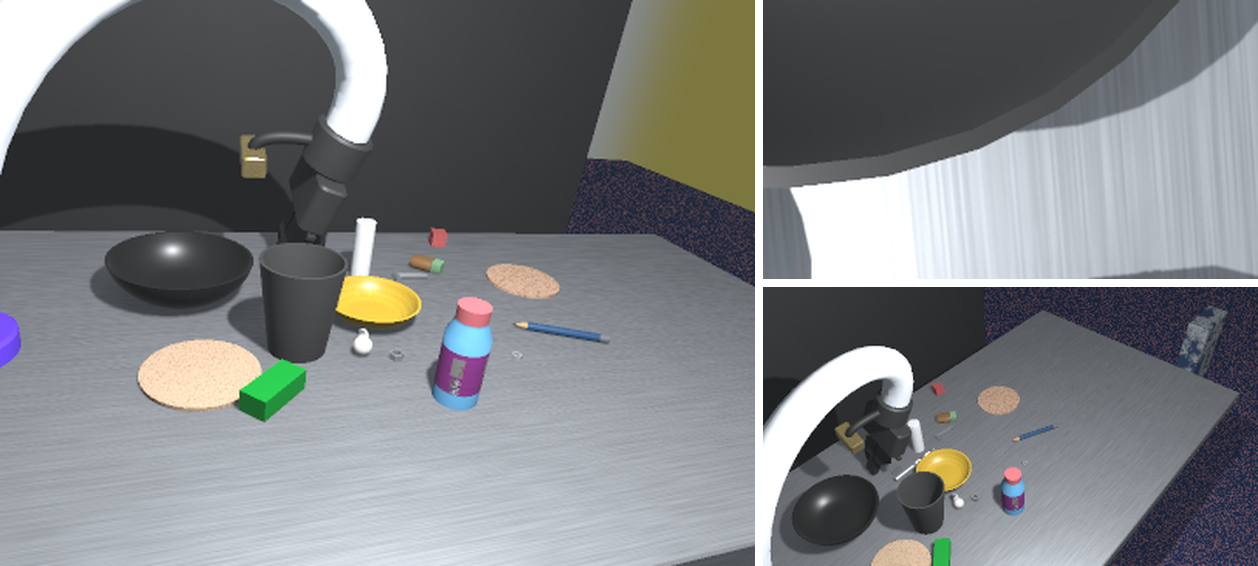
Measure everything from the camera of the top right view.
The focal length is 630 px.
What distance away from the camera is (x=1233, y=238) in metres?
0.14

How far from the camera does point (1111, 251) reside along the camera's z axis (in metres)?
0.14

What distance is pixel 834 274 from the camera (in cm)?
13.6

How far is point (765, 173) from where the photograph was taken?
0.09 m

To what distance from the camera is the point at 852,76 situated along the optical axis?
121mm

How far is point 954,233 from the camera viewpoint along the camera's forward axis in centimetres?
13.8

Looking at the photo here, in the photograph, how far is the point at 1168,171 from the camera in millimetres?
142

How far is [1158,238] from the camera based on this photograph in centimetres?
14.2
